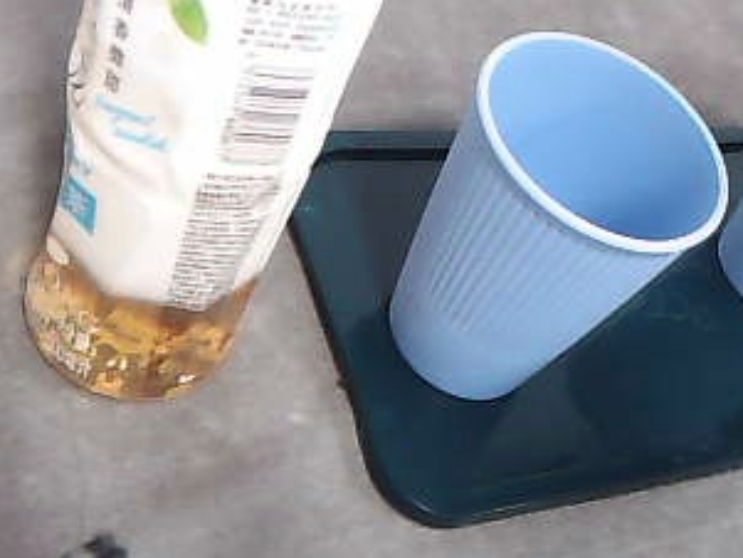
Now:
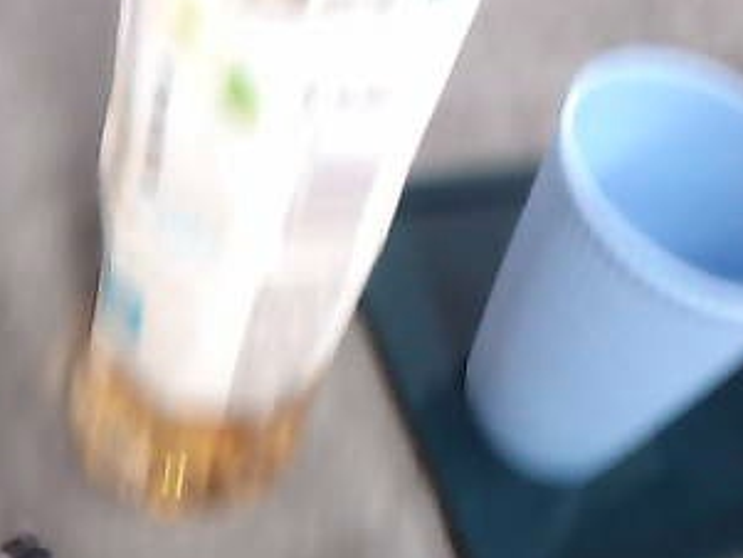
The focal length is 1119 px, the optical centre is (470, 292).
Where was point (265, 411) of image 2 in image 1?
[201, 308]
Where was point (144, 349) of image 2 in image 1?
[95, 245]
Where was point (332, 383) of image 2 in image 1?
[265, 296]
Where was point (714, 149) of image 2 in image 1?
[620, 114]
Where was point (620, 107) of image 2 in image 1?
[538, 69]
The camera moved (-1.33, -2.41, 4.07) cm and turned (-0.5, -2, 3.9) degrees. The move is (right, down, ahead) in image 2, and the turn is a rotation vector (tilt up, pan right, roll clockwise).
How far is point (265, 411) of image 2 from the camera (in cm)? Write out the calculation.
Same point in image 1: (201, 308)
Lens distortion: small
Without the rotation = (201, 308) rotated by (0.5, 2, -3.9) degrees = (243, 315)
Disparity in y = 315 - 411 = -96 px
Pixels from centre = 315 - 292 = 23 px
Depth = (focal length * move down - pixels from centre * move ahead) / disparity = (1119 * (-2.41) - 23 * 4.07) / (-96) = (-2696.79 - 93.61) / (-96) = -2790.4 / (-96) = 29.1 cm
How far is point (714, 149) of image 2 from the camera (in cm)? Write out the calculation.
Same point in image 1: (620, 114)
Lens distortion: small
Without the rotation = (620, 114) rotated by (0.5, 2, -3.9) degrees = (647, 92)
Disparity in x = 647 - 714 = -67 px
Pixels from centre = 647 - 470 = 177 px
Depth = (focal length * move right - pixels from centre * move ahead) / disparity = (1119 * (-1.33) - 177 * 4.07) / (-67) = (-1488.27 - 720.39) / (-67) = -2208.66 / (-67) = 33.0 cm
